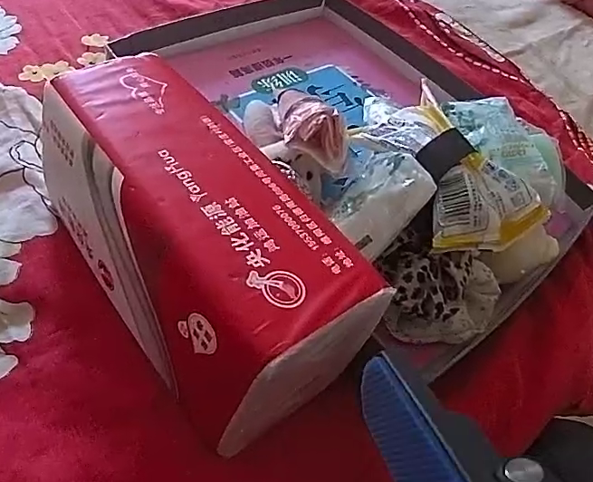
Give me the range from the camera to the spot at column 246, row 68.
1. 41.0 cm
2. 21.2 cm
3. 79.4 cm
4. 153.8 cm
1
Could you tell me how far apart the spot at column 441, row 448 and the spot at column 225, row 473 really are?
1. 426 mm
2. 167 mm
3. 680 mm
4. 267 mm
2
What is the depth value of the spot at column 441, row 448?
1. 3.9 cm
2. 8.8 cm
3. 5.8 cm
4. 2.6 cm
2
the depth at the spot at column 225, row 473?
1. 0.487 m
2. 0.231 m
2
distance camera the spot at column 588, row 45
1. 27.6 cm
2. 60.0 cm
2
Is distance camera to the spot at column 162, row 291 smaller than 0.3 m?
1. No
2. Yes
2
